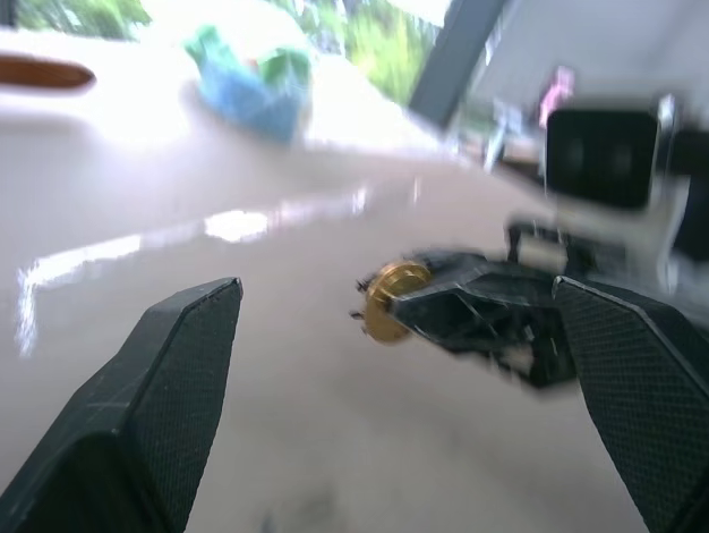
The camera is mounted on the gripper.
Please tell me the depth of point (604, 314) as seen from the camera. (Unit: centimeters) It's 8.3 cm away.
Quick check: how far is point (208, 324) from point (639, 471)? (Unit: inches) It comes to 3.1 in.
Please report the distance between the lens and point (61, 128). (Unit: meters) It's about 0.332 m away.
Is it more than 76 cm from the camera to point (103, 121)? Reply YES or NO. NO
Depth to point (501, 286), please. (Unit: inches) Approximately 6.1 in.
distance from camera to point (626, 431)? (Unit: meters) It's 0.075 m away.
